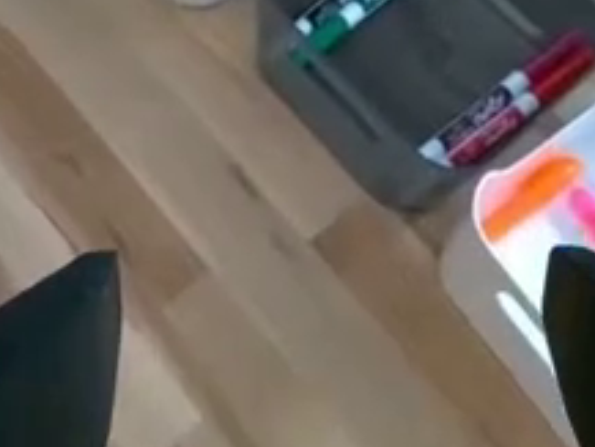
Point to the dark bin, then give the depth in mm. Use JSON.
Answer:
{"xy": [467, 23], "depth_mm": 475}

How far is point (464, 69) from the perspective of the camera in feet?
1.530

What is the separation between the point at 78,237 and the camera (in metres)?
0.413

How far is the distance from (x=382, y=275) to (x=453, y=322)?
0.039 metres

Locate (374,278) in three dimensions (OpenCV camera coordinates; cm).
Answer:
(3.6, 2.5, 42.9)

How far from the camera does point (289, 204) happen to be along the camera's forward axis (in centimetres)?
43.3

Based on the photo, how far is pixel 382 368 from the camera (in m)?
0.416

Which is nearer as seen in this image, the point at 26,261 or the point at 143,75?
the point at 26,261

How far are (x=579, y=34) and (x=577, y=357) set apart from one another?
41.4 centimetres

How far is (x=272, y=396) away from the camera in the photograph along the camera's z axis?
405 mm

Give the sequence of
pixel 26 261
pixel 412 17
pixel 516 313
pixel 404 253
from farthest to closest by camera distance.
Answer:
1. pixel 412 17
2. pixel 404 253
3. pixel 26 261
4. pixel 516 313

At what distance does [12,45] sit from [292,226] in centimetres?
16.8

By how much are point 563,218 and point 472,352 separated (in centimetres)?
8.2

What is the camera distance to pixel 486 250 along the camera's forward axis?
36.0 cm

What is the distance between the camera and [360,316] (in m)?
0.422

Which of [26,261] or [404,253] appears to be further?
[404,253]

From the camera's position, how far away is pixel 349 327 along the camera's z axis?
420mm

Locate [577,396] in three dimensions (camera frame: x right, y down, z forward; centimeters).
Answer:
(3.0, 1.9, 10.1)
